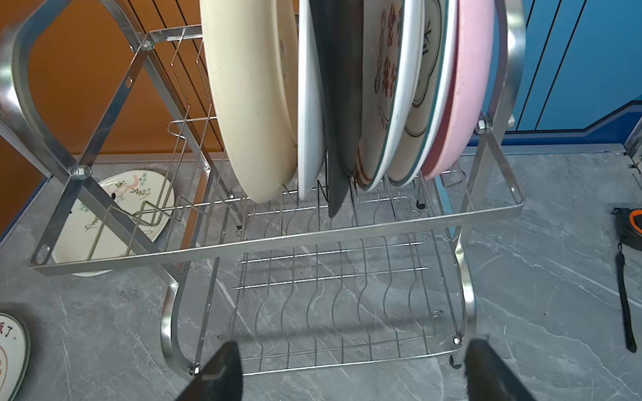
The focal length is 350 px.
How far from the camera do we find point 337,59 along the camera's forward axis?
16.7 cm

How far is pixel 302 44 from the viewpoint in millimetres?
161

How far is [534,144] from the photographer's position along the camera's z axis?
64.0 centimetres

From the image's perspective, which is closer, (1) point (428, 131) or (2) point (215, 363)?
(2) point (215, 363)

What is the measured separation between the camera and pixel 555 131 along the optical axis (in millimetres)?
625

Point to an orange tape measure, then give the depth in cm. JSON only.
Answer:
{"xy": [639, 228], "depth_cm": 47.6}

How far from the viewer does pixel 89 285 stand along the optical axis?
61.0 cm

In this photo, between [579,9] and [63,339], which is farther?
[63,339]

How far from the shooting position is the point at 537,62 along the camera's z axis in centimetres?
51.9

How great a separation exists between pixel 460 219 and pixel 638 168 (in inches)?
24.15

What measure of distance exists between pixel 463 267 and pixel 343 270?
220 millimetres

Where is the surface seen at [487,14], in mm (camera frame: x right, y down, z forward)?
(82, -85, 156)

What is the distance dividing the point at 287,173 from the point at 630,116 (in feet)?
2.281

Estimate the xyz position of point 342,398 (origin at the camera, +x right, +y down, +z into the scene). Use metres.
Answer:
(0.030, 0.226, 0.463)

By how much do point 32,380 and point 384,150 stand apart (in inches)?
23.65

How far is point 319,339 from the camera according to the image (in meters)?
0.506

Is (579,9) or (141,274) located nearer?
(579,9)

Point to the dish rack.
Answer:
(276, 242)

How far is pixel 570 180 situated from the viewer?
57.3cm
